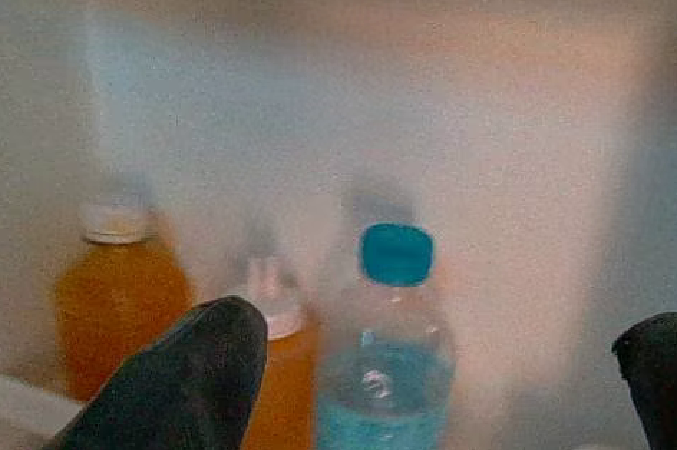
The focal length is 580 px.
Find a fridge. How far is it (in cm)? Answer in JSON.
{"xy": [617, 144], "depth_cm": 21.8}
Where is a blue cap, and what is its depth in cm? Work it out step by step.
Pixel: (396, 251)
Edges: (362, 254), (432, 254)
Apparent span = 432 - 362 = 70 px
Real span ≈ 2.8 cm
Distance from the camera = focal length × real span / apparent span = 580 × 2.8 / 70 = 23.2 cm
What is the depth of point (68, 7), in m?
0.255
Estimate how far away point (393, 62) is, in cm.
23.0
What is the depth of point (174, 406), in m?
0.066
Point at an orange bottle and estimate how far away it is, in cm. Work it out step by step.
Pixel: (126, 291)
Edges: (57, 305), (189, 291)
Apparent span = √((189 - 57)² + (305 - 291)²) = 133 px
Real span ≈ 6.2 cm
Distance from the camera = focal length × real span / apparent span = 580 × 6.2 / 133 = 27.0 cm
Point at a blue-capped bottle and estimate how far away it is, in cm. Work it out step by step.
Pixel: (385, 380)
Edges: (323, 358), (450, 377)
Apparent span = √((450 - 323)² + (377 - 358)²) = 128 px
Real span ≈ 5.4 cm
Distance from the camera = focal length × real span / apparent span = 580 × 5.4 / 128 = 24.5 cm
